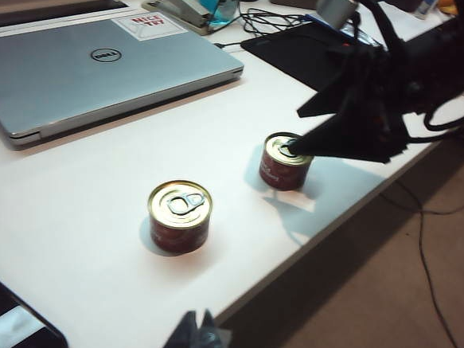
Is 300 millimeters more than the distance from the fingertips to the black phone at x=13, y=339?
Yes
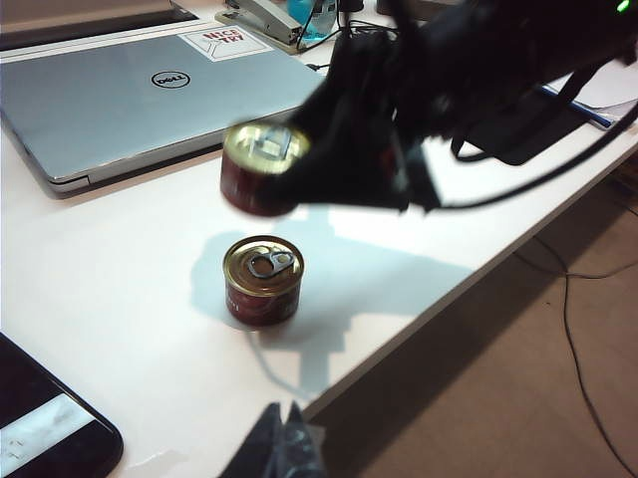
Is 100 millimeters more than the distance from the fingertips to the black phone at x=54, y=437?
No
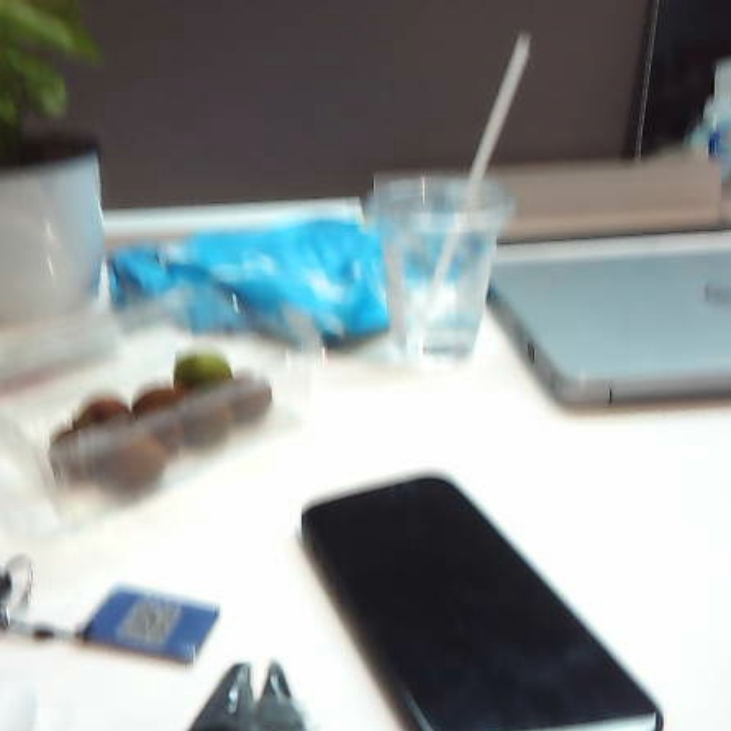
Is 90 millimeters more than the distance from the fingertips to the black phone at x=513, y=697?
No
